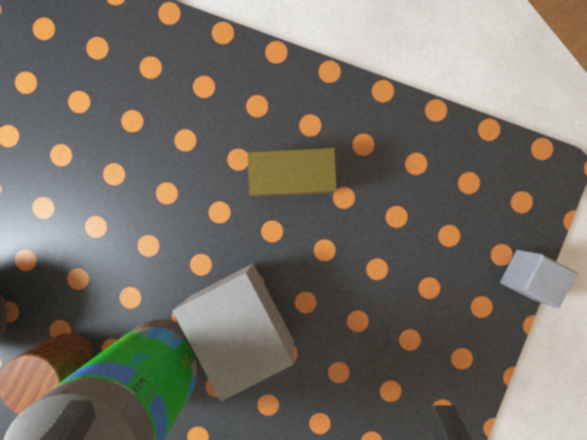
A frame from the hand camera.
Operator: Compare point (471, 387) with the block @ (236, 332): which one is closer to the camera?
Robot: block @ (236, 332)
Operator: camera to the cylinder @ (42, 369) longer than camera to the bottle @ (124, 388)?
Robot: Yes
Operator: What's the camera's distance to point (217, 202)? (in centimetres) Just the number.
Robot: 23.3
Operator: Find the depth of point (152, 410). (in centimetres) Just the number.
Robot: 15.8
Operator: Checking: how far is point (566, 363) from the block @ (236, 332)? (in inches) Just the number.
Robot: 9.4
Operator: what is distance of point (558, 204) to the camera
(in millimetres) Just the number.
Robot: 232
